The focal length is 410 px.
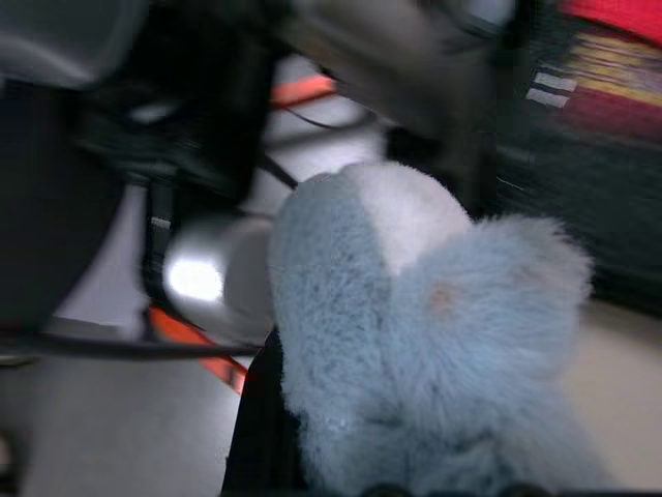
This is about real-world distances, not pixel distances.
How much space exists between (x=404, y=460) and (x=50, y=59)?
149 mm

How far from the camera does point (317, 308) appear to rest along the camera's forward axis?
6.4 cm

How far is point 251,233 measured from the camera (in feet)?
0.838

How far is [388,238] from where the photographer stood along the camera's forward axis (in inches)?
2.51

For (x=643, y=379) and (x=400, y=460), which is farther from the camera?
(x=643, y=379)

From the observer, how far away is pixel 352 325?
0.061 metres

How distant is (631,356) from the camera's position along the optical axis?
12.9cm

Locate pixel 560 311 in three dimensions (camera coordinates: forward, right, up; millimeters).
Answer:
(59, 34, -9)

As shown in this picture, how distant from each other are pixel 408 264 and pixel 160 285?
8.82 inches

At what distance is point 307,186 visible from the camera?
0.243 feet

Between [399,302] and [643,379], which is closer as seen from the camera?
[399,302]

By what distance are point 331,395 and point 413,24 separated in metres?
0.139

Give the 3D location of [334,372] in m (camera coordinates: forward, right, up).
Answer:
(0.061, 0.001, -0.018)

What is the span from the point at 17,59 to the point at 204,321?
0.549 ft

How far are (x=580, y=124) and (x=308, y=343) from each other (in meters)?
0.128

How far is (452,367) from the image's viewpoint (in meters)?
0.057

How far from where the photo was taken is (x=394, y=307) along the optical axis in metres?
0.060

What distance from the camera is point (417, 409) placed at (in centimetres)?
5.8

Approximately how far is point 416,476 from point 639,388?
0.372 feet

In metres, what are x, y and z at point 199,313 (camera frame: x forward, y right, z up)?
(0.250, -0.078, -0.040)
